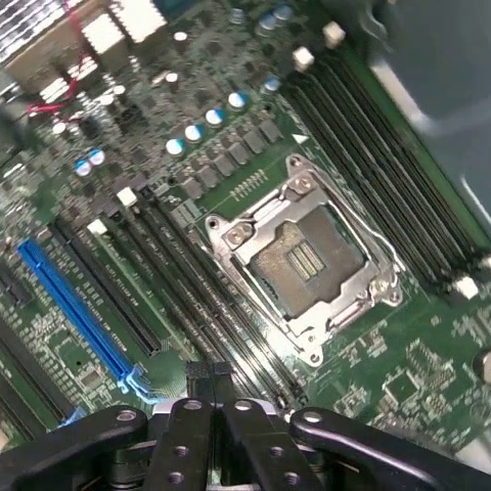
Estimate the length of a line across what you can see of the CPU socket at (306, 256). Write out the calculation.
Actual size ≈ 7.5 cm
Edges: (253, 304), (356, 213)
Apparent size = sqrt((356 - 253)^2 + (304 - 213)^2) = 137 px
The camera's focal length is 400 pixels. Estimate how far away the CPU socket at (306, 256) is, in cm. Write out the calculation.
Distance = focal length * actual size / apparent size = 400 * 7.5 / 137 = 21.9 cm
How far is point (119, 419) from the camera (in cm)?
9.9
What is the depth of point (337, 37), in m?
0.201
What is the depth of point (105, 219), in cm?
21.8
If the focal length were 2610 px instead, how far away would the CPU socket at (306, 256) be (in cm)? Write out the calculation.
Distance = focal length * actual size / apparent size = 2610 * 7.5 / 137 = 142.9 cm
